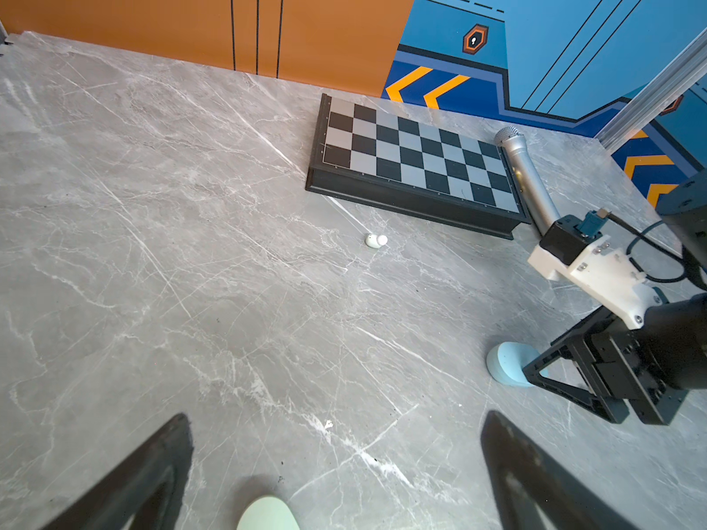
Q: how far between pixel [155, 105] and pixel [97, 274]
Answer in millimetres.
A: 250 mm
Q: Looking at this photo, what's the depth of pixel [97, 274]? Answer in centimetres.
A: 26.8 cm
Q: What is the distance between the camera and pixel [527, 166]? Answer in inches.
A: 20.1 in
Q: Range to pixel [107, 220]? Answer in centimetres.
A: 29.5 cm
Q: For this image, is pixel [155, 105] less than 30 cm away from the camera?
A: no
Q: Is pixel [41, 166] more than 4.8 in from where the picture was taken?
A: yes
